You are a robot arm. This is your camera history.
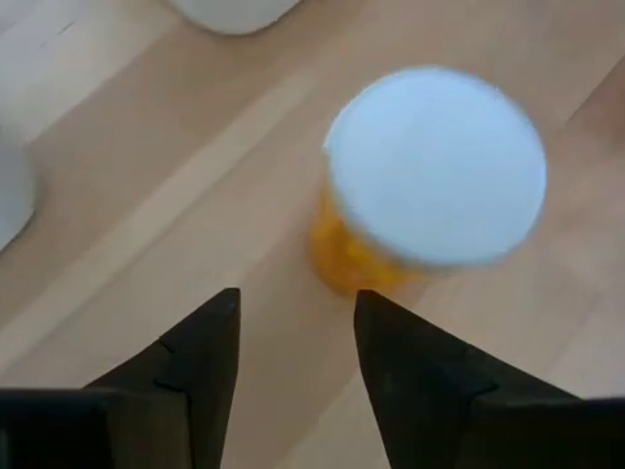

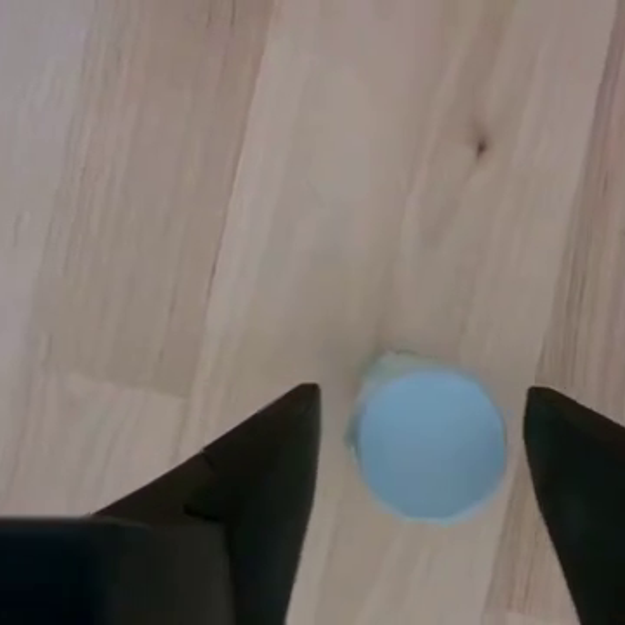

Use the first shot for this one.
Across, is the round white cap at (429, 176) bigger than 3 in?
No.
